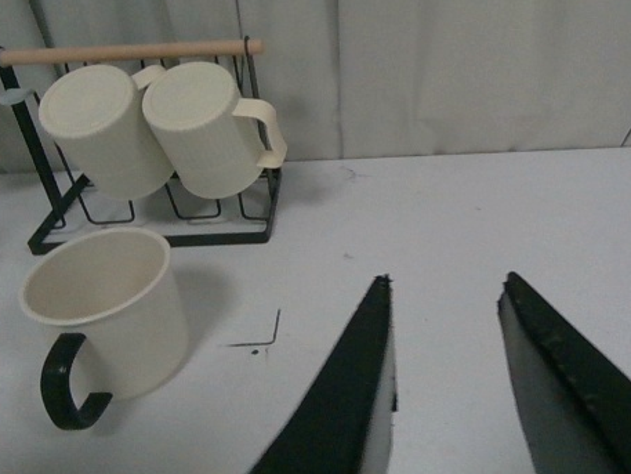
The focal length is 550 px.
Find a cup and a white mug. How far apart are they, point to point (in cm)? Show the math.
Cup: at (102, 296), depth ≈ 41.6 cm
White mug: at (90, 109), depth ≈ 42.8 cm
Offset in the image plane ≈ 14.4 cm
Depth offset = 42.8 - 41.6 = 1.2 cm
Total distance = sqrt(offset in the image plane^2 + depth offset^2) = sqrt(14.4^2 + 1.2^2) = 14.4 cm
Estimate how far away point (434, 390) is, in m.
0.382
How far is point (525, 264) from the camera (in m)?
0.496
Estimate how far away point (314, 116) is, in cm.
62.0
